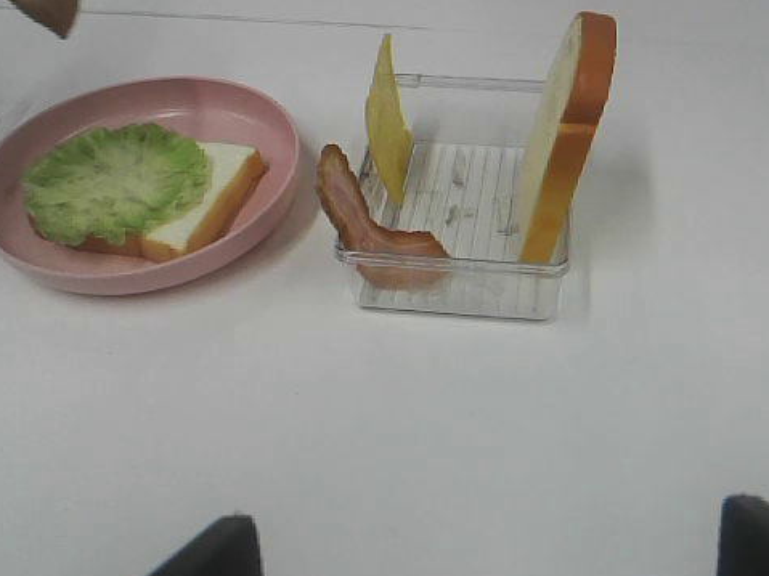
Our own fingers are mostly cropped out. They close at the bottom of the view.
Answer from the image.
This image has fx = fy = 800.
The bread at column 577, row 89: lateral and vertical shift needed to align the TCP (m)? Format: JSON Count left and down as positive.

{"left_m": -0.058, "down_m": -0.051}

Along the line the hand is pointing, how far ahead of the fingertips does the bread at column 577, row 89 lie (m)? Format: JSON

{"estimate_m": 0.332}

